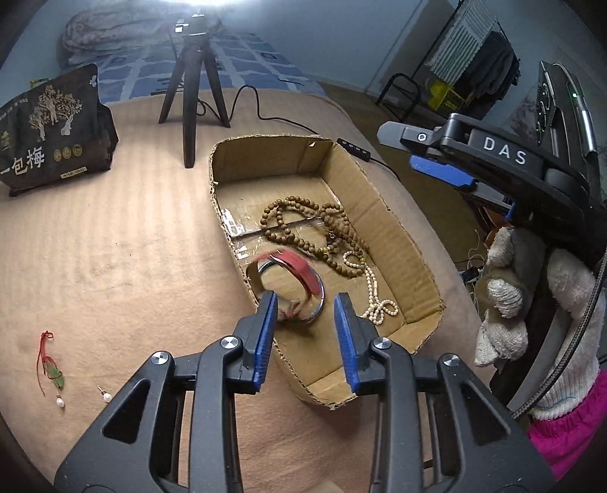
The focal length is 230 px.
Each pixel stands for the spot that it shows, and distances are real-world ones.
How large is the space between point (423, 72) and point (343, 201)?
2328mm

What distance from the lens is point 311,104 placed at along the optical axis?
0.487 meters

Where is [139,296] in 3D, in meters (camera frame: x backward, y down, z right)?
(-0.172, 0.053, -0.152)

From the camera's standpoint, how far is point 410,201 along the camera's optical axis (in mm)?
408

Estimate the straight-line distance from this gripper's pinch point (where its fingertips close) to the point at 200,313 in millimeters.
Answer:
113

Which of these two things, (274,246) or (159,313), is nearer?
(159,313)

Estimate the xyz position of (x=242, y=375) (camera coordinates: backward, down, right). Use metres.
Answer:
(-0.067, 0.046, -0.021)

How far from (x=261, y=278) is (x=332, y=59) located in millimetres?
1866

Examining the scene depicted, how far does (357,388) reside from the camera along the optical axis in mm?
63

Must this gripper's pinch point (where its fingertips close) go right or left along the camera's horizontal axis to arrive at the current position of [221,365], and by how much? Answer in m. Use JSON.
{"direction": "left", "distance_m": 0.027}

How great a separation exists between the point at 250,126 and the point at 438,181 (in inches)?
52.83

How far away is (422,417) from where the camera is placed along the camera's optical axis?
0.191 metres

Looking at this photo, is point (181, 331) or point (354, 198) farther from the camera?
point (354, 198)

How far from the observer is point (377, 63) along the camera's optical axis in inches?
59.49

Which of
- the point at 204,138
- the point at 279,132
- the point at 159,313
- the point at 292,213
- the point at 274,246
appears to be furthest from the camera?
the point at 279,132

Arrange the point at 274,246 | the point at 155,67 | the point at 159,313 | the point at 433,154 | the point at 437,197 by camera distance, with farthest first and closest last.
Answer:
the point at 437,197 → the point at 155,67 → the point at 274,246 → the point at 159,313 → the point at 433,154

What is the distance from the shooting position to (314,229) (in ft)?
0.903

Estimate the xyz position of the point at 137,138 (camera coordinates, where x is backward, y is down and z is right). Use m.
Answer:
(-0.266, -0.155, -0.256)

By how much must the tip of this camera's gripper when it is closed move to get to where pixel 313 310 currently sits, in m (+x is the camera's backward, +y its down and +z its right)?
(-0.088, 0.033, 0.009)

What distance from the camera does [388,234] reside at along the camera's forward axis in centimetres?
26.1

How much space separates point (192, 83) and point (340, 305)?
0.290 metres

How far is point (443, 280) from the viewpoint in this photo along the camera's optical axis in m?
0.324

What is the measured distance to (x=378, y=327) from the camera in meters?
0.232

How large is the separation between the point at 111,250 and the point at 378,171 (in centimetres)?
43.3

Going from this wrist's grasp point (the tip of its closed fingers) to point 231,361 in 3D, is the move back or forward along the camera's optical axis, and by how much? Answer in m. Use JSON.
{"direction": "back", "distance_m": 0.058}

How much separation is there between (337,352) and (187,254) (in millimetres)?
176

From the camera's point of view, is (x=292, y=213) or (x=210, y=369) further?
(x=292, y=213)
